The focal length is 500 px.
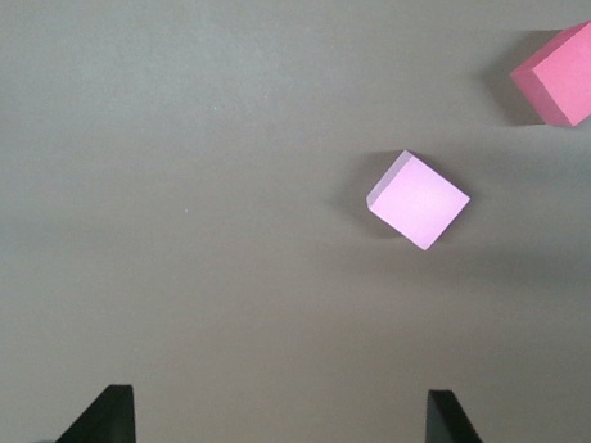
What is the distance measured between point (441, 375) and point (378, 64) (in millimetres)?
326

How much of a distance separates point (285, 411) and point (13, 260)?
344 millimetres

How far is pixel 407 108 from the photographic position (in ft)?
1.541

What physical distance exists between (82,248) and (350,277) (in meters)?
0.288

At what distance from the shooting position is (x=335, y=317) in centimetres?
52.4

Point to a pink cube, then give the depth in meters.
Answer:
(419,200), 0.428 meters

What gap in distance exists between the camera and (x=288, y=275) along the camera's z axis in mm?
520

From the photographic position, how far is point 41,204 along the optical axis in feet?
1.758

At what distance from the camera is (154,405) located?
22.59 inches

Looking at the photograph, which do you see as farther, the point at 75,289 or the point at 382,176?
the point at 75,289

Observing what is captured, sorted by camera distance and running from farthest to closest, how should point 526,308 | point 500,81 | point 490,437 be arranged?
1. point 490,437
2. point 526,308
3. point 500,81

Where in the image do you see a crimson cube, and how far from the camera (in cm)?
(574, 72), 39.0 cm

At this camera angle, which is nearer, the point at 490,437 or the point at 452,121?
the point at 452,121

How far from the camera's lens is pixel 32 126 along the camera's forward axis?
51.8 centimetres

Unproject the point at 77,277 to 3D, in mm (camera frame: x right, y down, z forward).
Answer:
(-238, 62, 550)

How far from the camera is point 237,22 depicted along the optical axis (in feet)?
1.548

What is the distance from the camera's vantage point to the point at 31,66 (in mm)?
505

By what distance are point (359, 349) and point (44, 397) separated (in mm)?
375

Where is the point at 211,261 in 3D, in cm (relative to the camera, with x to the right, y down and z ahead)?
(-8.8, 4.2, 52.7)
